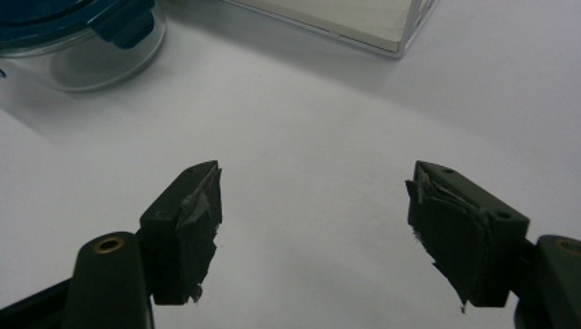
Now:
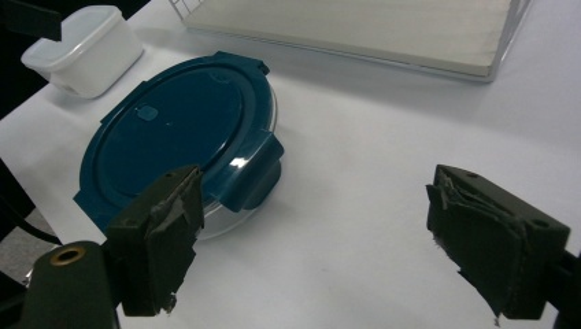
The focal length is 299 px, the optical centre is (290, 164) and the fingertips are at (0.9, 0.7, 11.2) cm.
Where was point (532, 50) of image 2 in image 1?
[437, 34]
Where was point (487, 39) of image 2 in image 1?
[399, 16]
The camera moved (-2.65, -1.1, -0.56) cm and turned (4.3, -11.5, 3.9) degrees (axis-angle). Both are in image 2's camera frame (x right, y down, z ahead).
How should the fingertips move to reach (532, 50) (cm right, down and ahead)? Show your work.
Same point in image 1: (437, 34)
Lens distortion: small
With the camera's turn undone = (437, 34) rotated by (-4.3, 11.5, -3.9) degrees = (504, 33)
Parallax in x = 504 - 532 = -28 px
Pixels from centre = 504 - 290 = 214 px
Depth = (focal length × move right - pixels from centre × move ahead) / parallax = (299 × (-2.65) - 214 × (-0.56)) / (-28) = (-792.35 - (-119.84)) / (-28) = -672.51 / (-28) = 24.0 cm
Right of the camera ≈ 19.7 cm
Down from the camera ≈ -9.3 cm
Offset = (right, down, depth) - fingertips = (19.7, -9.3, 24.0) - (0.9, 0.7, 11.2) = (18.8, -10.0, 12.8) cm
Would the fingertips close on that exact spot? no
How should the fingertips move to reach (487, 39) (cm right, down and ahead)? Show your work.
Same point in image 1: (399, 16)
Lens distortion: small
With the camera's turn undone = (399, 16) rotated by (-4.3, 11.5, -3.9) degrees = (457, 21)
Parallax in x = 457 - 487 = -30 px
Pixels from centre = 457 - 290 = 167 px
Depth = (focal length × move right - pixels from centre × move ahead) / parallax = (299 × (-2.65) - 167 × (-0.56)) / (-30) = (-792.35 - (-93.52)) / (-30) = -698.83 / (-30) = 23.3 cm
Right of the camera ≈ 15.5 cm
Down from the camera ≈ -9.9 cm
Offset = (right, down, depth) - fingertips = (15.5, -9.9, 23.3) - (0.9, 0.7, 11.2) = (14.6, -10.6, 12.1) cm
Would the fingertips close on that exact spot? no
